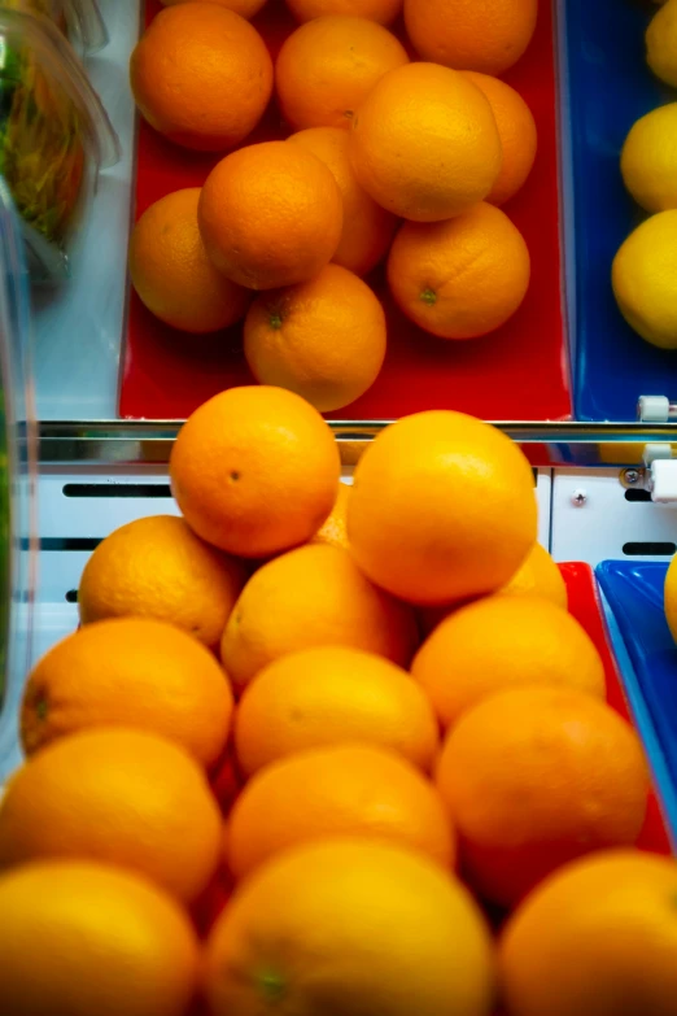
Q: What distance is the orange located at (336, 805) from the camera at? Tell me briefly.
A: 525 millimetres, roughly.
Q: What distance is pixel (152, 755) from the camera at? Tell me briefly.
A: 543 millimetres, roughly.
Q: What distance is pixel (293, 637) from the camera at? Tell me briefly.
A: 648 millimetres, roughly.
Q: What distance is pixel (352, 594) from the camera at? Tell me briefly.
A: 661 millimetres, roughly.
